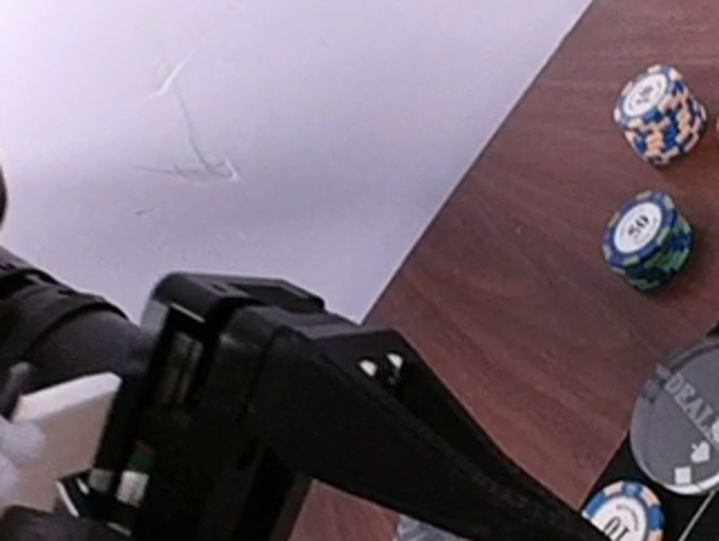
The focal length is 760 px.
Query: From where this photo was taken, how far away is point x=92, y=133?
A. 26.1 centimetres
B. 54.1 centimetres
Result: B. 54.1 centimetres
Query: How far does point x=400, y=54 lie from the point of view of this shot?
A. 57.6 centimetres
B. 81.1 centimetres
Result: A. 57.6 centimetres
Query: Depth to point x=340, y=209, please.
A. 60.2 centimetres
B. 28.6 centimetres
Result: A. 60.2 centimetres
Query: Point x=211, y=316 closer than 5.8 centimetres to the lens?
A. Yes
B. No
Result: B. No
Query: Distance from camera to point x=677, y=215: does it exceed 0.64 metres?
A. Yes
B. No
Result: B. No
